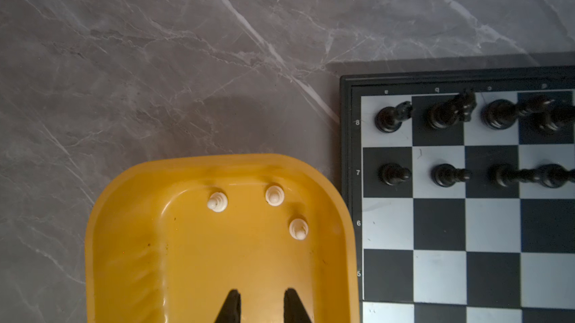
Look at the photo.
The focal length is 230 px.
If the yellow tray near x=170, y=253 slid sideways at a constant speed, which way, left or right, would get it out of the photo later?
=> right
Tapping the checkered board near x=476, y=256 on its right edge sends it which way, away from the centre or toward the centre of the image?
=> toward the centre
